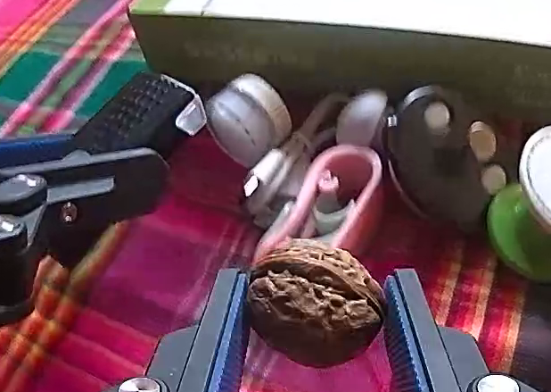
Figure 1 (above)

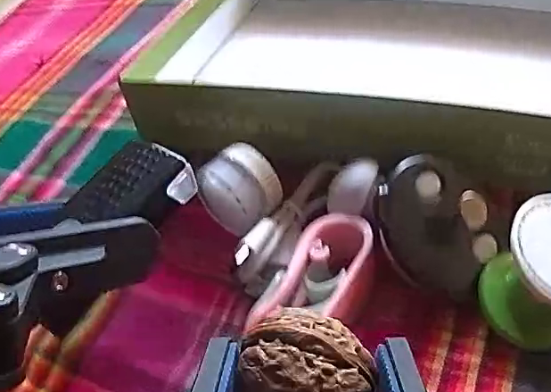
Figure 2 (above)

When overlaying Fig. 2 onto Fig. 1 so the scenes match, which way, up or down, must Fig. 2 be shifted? Up
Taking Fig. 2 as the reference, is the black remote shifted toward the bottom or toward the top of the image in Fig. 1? Toward the top
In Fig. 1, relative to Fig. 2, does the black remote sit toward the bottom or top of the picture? Top
